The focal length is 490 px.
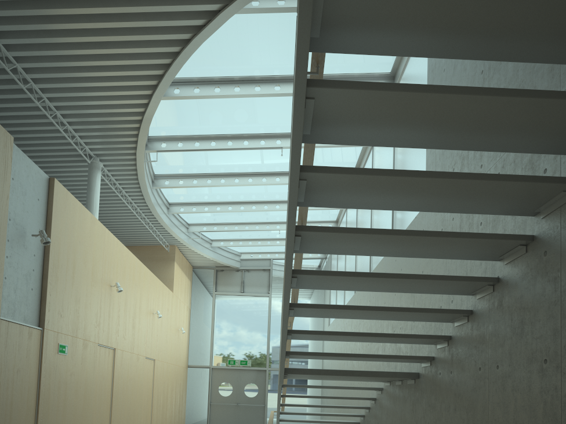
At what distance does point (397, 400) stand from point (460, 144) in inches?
167

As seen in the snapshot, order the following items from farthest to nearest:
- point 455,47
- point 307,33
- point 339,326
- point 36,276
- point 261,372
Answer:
point 261,372 → point 339,326 → point 36,276 → point 455,47 → point 307,33

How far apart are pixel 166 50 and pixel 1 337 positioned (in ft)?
12.8

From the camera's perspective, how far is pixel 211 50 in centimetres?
756

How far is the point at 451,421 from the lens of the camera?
161 inches

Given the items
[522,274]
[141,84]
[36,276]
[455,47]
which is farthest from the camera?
[141,84]

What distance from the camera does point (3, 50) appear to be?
6538 mm

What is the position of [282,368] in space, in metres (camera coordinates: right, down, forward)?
(0.00, 1.58, 4.92)

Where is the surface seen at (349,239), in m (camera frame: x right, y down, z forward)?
(0.44, 0.18, 3.30)

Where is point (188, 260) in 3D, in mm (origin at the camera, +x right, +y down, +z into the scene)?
(-3176, 1606, 16879)

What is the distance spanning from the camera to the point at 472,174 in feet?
9.18

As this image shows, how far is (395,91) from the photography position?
2.39 meters

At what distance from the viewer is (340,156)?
10.8m

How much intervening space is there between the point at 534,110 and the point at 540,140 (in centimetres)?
30

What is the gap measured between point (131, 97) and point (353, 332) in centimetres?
499

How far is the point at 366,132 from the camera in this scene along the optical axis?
2.72m

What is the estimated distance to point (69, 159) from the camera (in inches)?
366

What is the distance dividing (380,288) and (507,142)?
60.2 inches

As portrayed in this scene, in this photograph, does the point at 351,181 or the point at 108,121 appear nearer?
the point at 351,181

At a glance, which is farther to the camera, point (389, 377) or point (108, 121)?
point (108, 121)

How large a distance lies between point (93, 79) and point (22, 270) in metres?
2.68

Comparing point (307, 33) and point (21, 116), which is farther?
point (21, 116)

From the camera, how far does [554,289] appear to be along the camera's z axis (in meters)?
2.85
